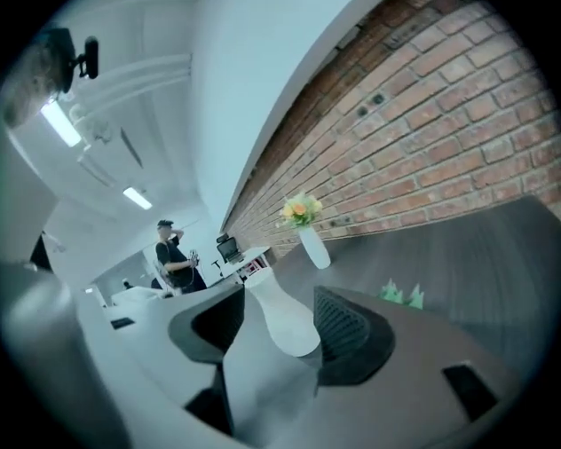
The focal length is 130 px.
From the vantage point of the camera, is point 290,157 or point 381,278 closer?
point 381,278

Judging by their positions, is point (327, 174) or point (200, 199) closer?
point (327, 174)

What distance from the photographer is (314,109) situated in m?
0.450

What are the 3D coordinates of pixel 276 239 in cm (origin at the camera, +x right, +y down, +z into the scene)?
(-4.0, 14.7, 133.4)

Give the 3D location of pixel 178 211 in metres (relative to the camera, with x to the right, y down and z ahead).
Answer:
(-3.109, -0.381, 3.492)

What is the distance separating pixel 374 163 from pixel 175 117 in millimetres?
2640

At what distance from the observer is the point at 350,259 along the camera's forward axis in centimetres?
47.4

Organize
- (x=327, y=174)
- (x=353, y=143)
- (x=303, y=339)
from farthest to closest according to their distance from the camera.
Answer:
1. (x=327, y=174)
2. (x=353, y=143)
3. (x=303, y=339)

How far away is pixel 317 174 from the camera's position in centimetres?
62.3

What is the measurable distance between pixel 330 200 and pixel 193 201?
4317 mm

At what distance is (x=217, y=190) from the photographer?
5.661 ft

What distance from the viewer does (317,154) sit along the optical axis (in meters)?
0.567

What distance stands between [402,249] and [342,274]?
214mm

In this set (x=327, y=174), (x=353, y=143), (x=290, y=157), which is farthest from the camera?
(x=290, y=157)

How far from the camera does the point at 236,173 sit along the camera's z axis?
989 millimetres

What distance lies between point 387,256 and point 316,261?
10.38 inches

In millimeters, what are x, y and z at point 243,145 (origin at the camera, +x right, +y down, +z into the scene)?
(-226, -488, 730)

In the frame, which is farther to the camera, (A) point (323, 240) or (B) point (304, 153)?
(A) point (323, 240)

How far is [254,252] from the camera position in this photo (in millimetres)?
1691

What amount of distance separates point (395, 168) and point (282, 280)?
25.51 inches

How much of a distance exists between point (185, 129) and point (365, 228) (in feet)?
9.528

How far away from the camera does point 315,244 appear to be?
1.677 ft

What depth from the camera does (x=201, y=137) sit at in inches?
50.19
